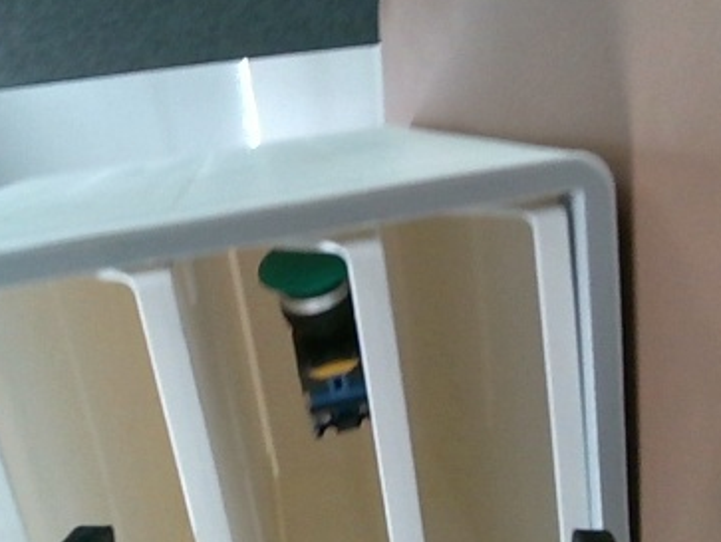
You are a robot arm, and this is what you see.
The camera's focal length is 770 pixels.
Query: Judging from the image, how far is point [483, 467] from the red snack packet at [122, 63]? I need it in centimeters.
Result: not in frame
Query: In this picture, how far from the camera is the button? I need it in centimeters.
Result: 30.2
Query: Where along the depth axis is point [543, 26], counting from the camera? I need it in centimeters.
Result: 31.0
